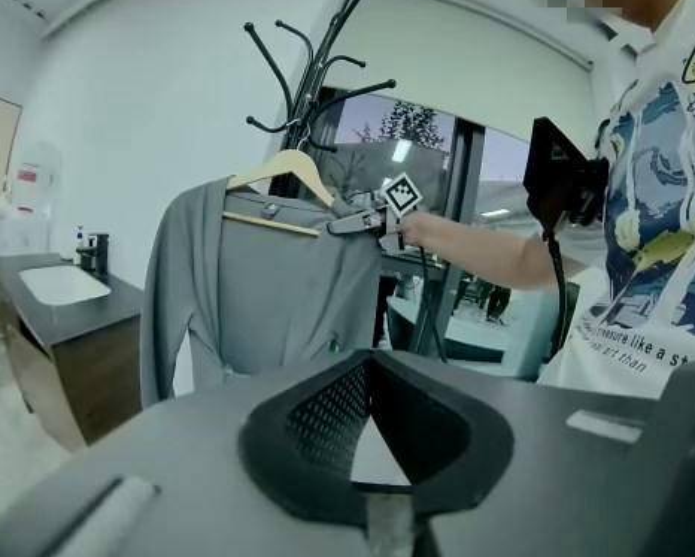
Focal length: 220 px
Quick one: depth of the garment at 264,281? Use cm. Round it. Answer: ~44 cm
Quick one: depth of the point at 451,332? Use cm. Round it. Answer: ~130 cm
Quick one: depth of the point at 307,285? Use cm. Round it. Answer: ~44 cm
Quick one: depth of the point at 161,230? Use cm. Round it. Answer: ~37 cm
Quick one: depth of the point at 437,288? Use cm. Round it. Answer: ~88 cm
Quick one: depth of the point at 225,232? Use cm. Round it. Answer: ~42 cm
